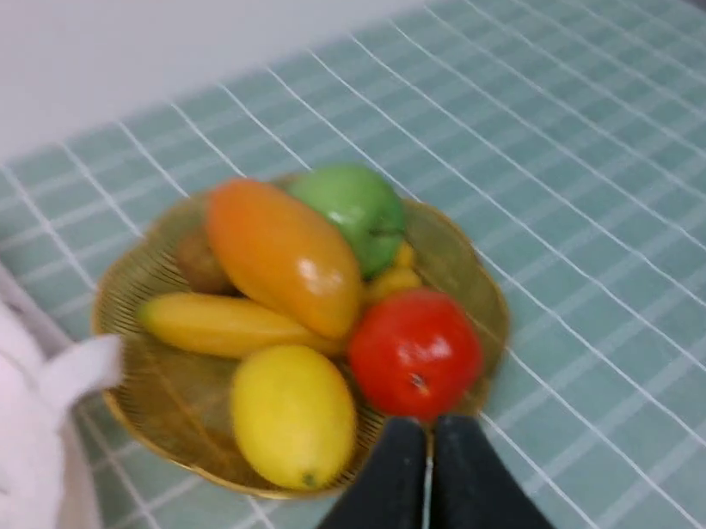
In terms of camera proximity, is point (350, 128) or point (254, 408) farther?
point (350, 128)

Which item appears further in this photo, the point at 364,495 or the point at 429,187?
the point at 429,187

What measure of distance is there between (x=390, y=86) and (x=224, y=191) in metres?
0.282

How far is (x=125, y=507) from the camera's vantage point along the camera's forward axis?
1.381 ft

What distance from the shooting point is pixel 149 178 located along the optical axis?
23.37 inches

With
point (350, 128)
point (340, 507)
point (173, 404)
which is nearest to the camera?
point (340, 507)

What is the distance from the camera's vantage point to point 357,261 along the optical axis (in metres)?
0.448

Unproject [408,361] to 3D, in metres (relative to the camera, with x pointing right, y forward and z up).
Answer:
(0.029, 0.406, -0.051)

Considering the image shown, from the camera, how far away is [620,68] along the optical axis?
2.443ft

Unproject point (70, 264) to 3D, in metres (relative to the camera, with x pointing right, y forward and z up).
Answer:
(-0.185, 0.530, 0.000)

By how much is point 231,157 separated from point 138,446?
253 mm

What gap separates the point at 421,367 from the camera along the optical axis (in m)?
0.406

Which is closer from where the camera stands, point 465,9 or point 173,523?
point 173,523

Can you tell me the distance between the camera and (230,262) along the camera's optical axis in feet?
1.509

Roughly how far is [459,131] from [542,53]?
0.164 metres

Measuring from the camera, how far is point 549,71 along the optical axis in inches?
28.85

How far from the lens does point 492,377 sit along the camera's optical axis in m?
0.451

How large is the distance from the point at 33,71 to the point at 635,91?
1.679 ft

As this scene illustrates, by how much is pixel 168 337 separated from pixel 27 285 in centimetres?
11.0

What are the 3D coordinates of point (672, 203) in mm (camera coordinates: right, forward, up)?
(257, 609, 50)

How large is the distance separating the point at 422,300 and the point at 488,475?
1.090 ft

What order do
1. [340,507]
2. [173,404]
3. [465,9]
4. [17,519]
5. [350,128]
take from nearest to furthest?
[340,507] → [17,519] → [173,404] → [350,128] → [465,9]

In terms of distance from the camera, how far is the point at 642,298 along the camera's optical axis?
0.536m
